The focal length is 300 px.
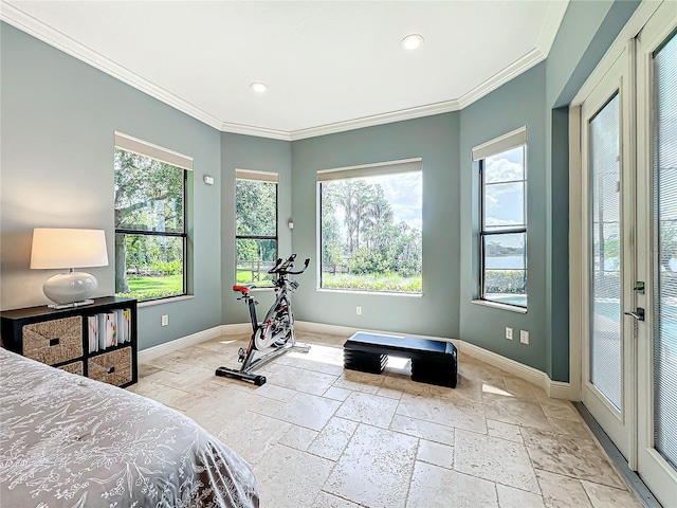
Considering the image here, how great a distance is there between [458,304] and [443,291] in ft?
0.73

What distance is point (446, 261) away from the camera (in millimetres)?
3605

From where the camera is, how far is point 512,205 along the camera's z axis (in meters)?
3.07

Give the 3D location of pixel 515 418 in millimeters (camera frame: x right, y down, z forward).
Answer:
(1293, 1200, 2152)

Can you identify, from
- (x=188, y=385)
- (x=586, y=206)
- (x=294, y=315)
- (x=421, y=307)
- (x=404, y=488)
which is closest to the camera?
(x=404, y=488)

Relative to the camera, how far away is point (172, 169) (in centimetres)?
365

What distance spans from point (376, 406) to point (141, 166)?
3.45 metres

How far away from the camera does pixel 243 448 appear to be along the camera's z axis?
1.85 meters

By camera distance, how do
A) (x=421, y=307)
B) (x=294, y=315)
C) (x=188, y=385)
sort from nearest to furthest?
1. (x=188, y=385)
2. (x=421, y=307)
3. (x=294, y=315)

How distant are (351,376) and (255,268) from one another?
7.37 ft

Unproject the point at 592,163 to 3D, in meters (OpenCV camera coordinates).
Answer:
(1.88, -0.67, 2.19)

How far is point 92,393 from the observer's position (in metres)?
1.00

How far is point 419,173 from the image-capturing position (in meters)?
3.79

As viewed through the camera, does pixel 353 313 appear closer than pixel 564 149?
No

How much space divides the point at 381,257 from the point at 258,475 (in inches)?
115

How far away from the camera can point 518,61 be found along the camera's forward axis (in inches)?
106

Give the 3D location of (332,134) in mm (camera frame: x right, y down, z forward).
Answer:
(-83, -1706, 4230)

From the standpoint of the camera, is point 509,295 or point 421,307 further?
point 421,307

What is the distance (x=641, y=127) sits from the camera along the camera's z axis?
1.58 meters

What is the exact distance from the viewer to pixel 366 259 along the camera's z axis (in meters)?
4.19

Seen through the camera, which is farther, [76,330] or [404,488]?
[76,330]

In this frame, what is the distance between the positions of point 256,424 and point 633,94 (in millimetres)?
3084

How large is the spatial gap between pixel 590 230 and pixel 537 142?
3.08 feet
